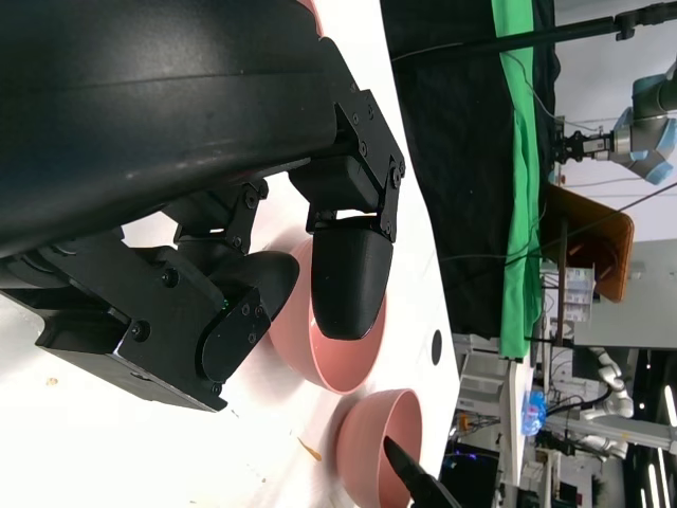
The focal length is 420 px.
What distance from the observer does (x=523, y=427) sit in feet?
4.411

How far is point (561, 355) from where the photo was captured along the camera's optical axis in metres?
3.064

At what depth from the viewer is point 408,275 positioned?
1.908 ft

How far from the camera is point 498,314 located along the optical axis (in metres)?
1.042

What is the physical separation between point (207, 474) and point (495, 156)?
764 millimetres

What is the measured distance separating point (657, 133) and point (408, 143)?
709 millimetres

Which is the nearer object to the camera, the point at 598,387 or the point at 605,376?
the point at 605,376

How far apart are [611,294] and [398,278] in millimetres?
792

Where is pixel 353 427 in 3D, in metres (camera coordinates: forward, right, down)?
(0.386, 0.009, 0.160)

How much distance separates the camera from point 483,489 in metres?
2.334

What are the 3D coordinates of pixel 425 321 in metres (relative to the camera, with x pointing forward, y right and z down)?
(0.646, 0.125, 0.103)

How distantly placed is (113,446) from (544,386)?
3.088 m

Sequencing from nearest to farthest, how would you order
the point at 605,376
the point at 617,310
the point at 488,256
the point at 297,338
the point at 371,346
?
the point at 297,338 → the point at 371,346 → the point at 488,256 → the point at 617,310 → the point at 605,376

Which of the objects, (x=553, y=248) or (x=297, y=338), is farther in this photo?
(x=553, y=248)

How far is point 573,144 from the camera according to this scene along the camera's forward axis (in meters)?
1.191

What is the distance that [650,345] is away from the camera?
4.046 feet

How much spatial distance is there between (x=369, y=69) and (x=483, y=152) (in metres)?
0.457

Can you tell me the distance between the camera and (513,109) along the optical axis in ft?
2.547

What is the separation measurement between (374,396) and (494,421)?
8.558ft

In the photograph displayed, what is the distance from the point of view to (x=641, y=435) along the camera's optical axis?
2229 mm

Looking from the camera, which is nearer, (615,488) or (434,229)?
(434,229)

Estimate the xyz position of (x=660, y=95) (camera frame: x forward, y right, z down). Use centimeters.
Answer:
(101.1, 77.0, -38.6)

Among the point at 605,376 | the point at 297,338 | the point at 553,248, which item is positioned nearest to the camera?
the point at 297,338
